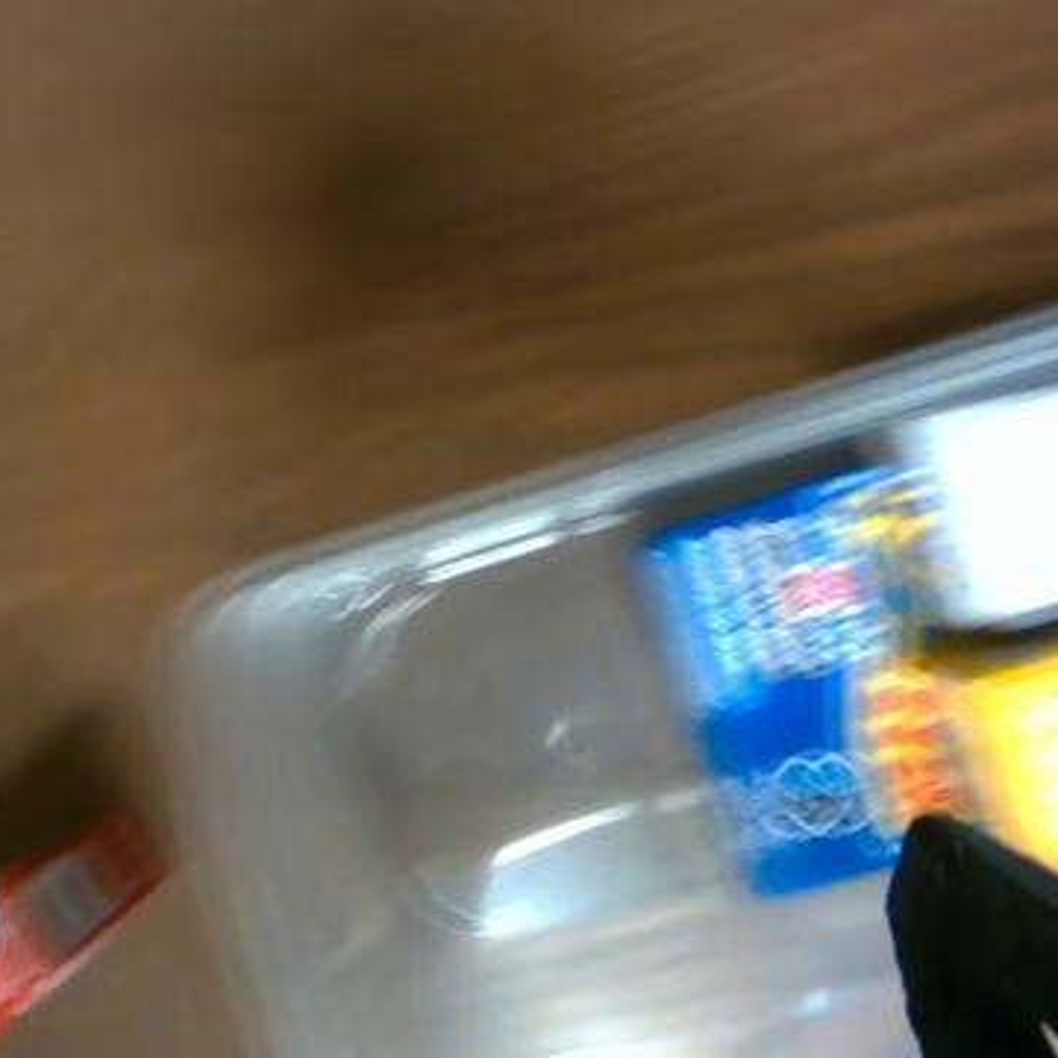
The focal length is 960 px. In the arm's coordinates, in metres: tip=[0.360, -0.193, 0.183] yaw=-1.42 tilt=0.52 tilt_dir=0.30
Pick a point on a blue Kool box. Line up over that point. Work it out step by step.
Blue Kool box: at (783, 574)
Going straight down, the gripper lands at: (465, 684)
Offset right in the image ≈ 0.082 m
Offset up in the image ≈ 0.033 m
Image right, in the arm's axes = (cos(yaw), sin(yaw)) = (cos(-1.42), sin(-1.42)) = (0.150, -0.989)
Image up, in the arm's axes = (-sin(yaw), cos(yaw)) = (0.989, 0.150)
Move = offset right * image right + offset up * image up = 0.082 * (0.150, -0.989) + 0.033 * (0.989, 0.150) = (0.045, -0.076) m
New position = tip + move = (0.360, -0.193) + (0.045, -0.076) = (0.405, -0.269) m
Distance to move = sqrt(0.045^2 + (-0.076)^2) = 0.088 m
Already lined up (within 0.02 m)? 0.088 >= 0.02, so no
